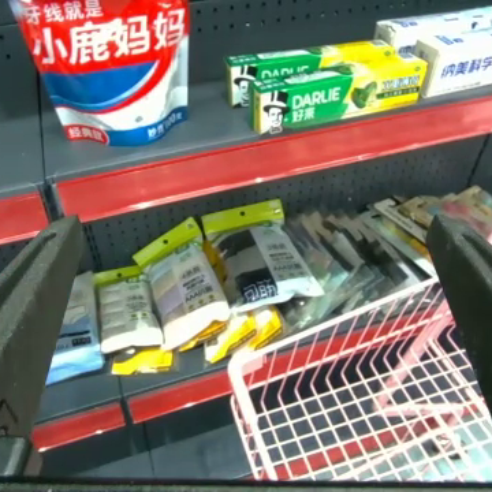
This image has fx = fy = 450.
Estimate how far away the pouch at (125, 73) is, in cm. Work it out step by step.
True size: about 13.6 cm
Edges: (40, 73), (187, 73)
Size in pixels = 187 - 40 = 147 px
Distance from the camera = focal length * true size / size in pixels = 450 * 13.6 / 147 = 41.6 cm
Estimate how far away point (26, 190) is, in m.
0.40
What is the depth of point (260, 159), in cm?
45.3
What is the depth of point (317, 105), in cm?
45.6
